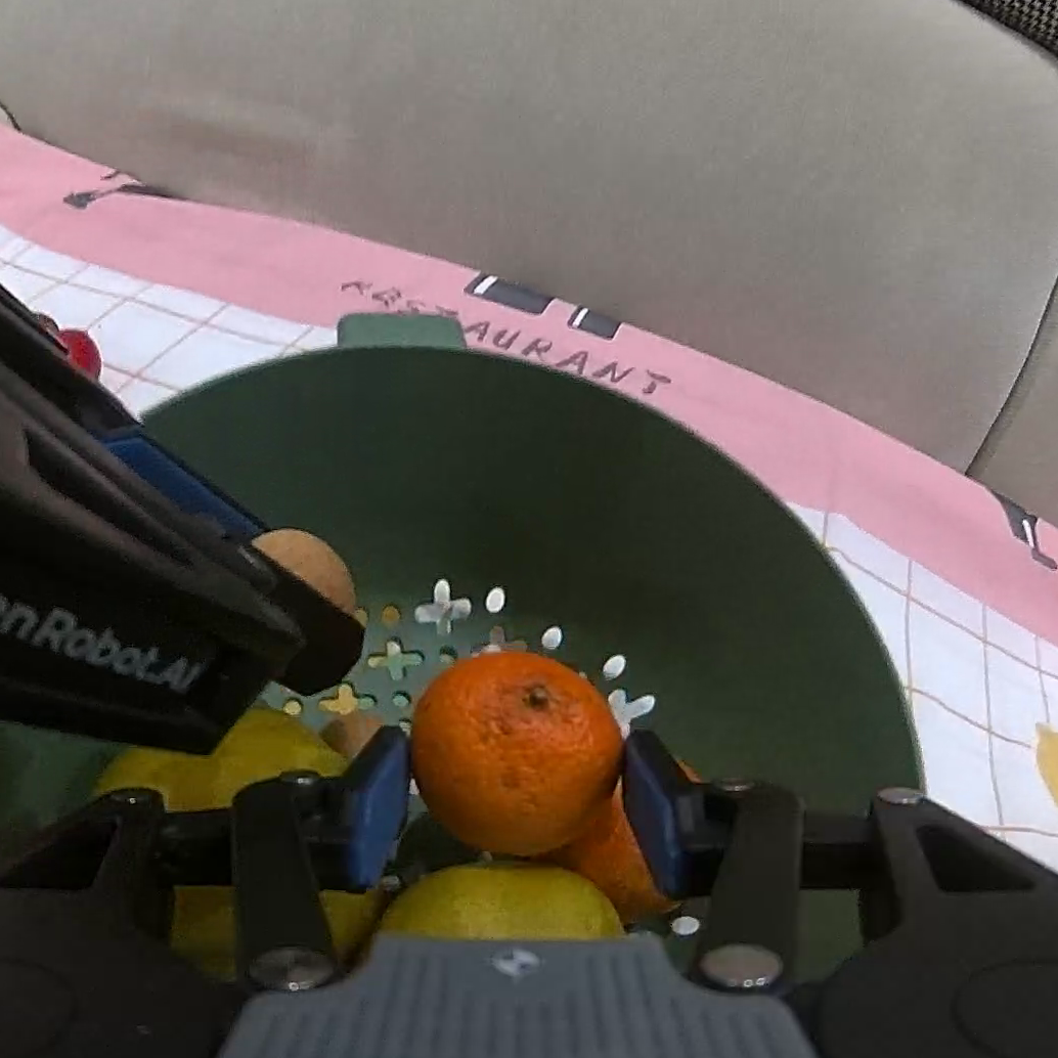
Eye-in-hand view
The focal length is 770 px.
Which direction should the orange located at <516, 746> be pushed, toward the camera or away from the camera, so it ends up the same distance from the lens as the green colander?
=> away from the camera
Does `assert z(the green colander) <= z(the orange located at <516, 746>)` pass, with z the distance along the camera's optical axis?
=> no
If the items were numbered upward starting from the bottom of the picture, which of the green colander or the orange located at <516, 746> gets the larger number?
=> the green colander
